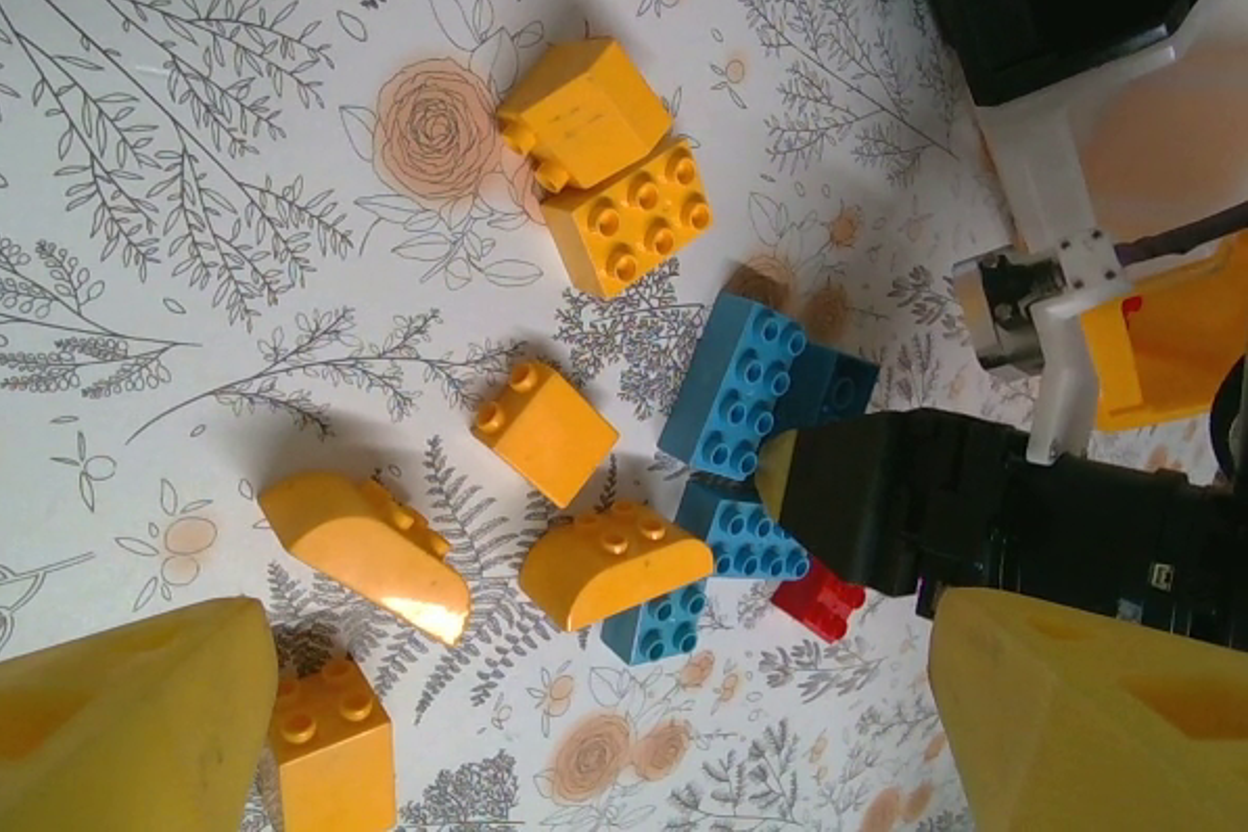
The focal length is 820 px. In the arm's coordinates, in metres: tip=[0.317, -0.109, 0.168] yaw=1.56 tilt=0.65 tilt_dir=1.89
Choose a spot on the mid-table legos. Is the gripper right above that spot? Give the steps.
Mid-table legos: pixel (619, 216)
Spot straight below the gripper: (260, 346)
Offset right in the image ≈ 0.100 m
Offset up in the image ≈ 0.028 m
Image right, in the arm's axes = (cos(yaw), sin(yaw)) = (cos(1.56), sin(1.56)) = (0.011, 1.000)
Image up, in the arm's axes = (-sin(yaw), cos(yaw)) = (-1.000, 0.011)
Move = offset right × image right + offset up × image up = 0.100 × (0.011, 1.000) + 0.028 × (-1.000, 0.011) = (-0.027, 0.100) m
Goal = tip + move = (0.317, -0.109) + (-0.027, 0.100) = (0.290, -0.009) m
Length of the move = √((-0.027)² + 0.100²) = 0.104 m
Lined up (within 0.02 m)? 0.104 ≥ 0.02, so no
